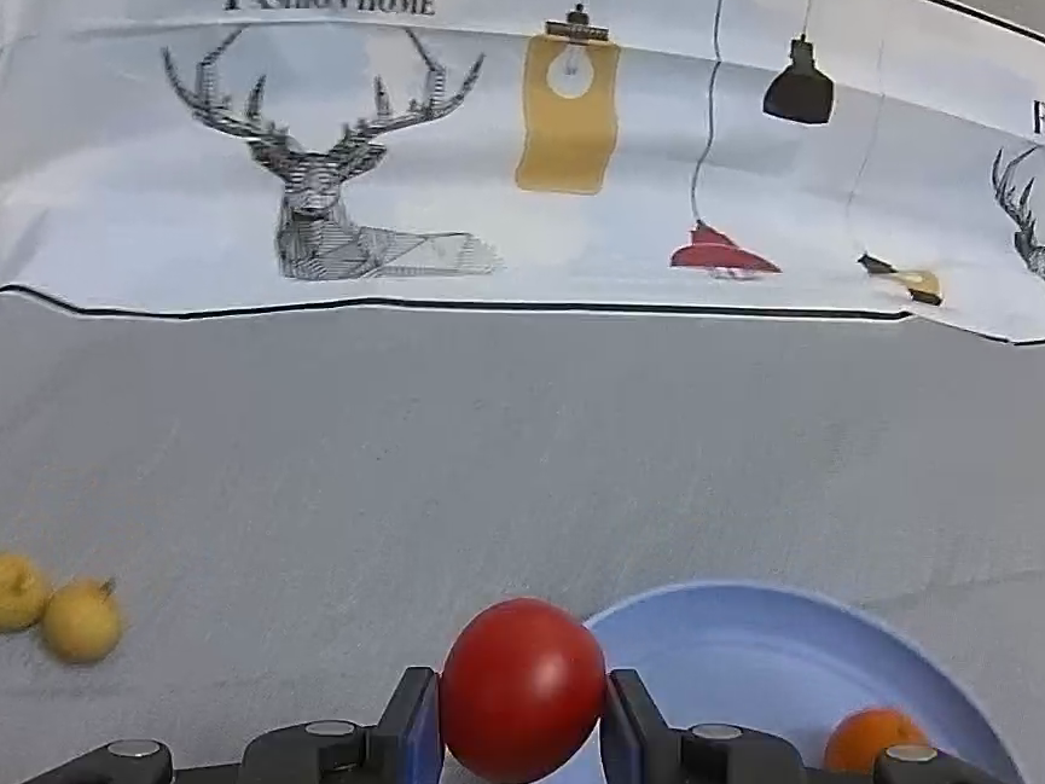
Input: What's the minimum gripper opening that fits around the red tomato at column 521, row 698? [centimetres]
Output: 2.7 cm
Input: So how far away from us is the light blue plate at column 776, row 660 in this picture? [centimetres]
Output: 32.7 cm
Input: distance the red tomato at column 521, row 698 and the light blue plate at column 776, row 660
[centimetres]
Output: 21.1 cm
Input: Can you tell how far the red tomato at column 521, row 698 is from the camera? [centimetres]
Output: 14.1 cm
